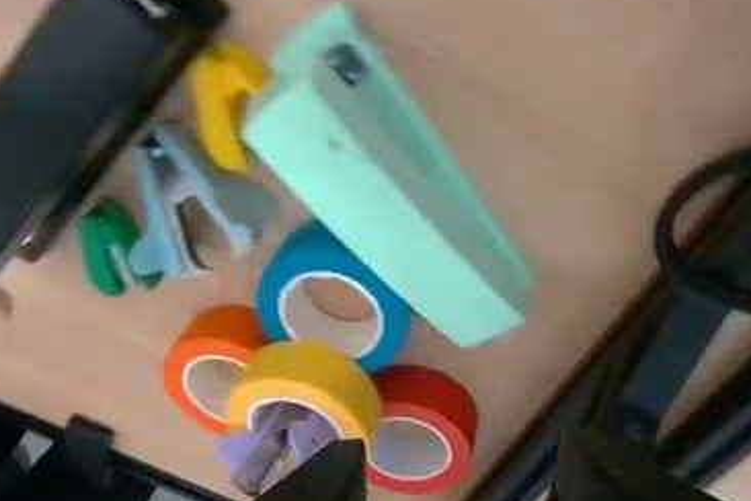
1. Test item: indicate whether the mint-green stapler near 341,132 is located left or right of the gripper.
Going by the photo, left.
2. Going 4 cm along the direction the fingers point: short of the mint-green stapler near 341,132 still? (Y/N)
Y.
